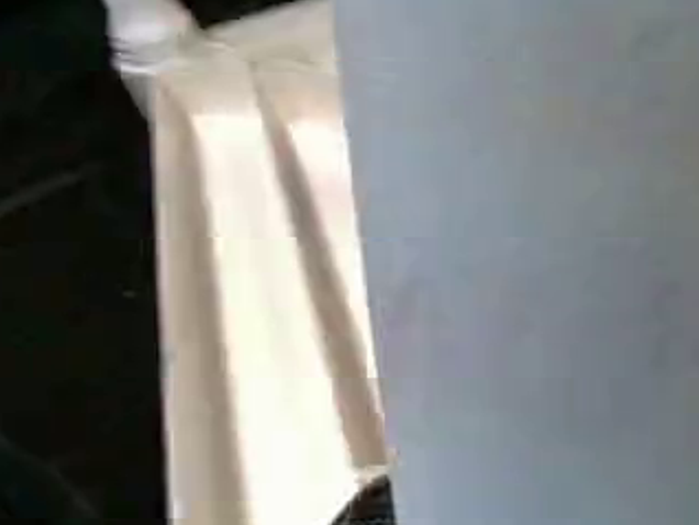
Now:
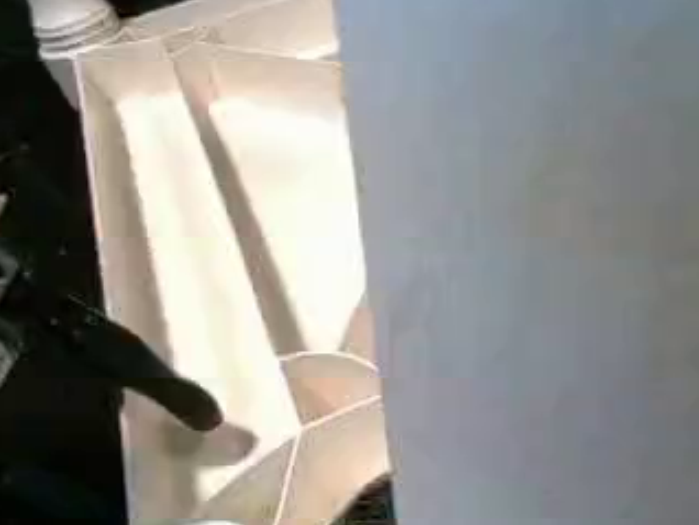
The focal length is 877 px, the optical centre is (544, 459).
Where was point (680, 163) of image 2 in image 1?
out of view
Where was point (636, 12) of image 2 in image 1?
out of view
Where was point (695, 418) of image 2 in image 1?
out of view
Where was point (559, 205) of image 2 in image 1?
out of view
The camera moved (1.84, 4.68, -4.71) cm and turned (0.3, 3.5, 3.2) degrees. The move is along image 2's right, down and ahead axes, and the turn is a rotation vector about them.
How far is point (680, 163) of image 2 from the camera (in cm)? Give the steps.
In image 1: out of view, so can't triangulate
Depth by eye ~ 4.2 cm
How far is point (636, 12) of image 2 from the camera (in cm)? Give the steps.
In image 1: out of view, so can't triangulate
Depth by eye ~ 3.9 cm
